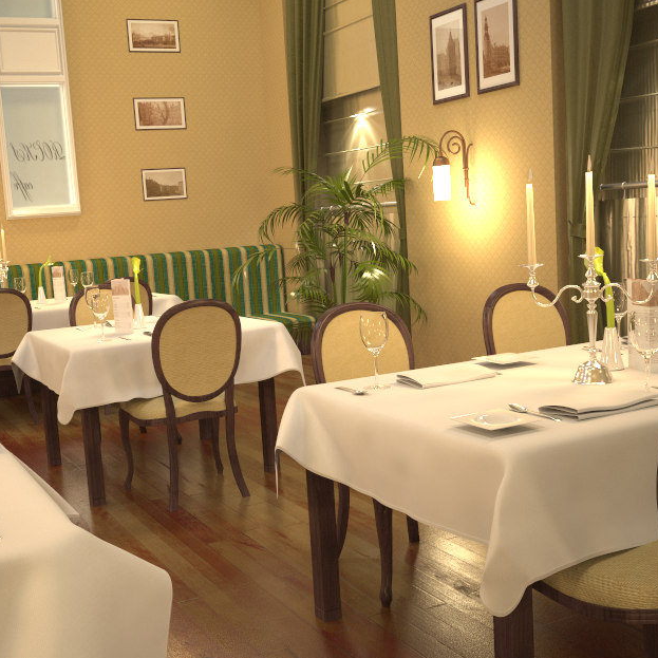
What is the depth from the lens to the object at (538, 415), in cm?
234.2
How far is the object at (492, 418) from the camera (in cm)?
223.3
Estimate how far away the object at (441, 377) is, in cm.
288.7
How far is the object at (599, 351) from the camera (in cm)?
320.6
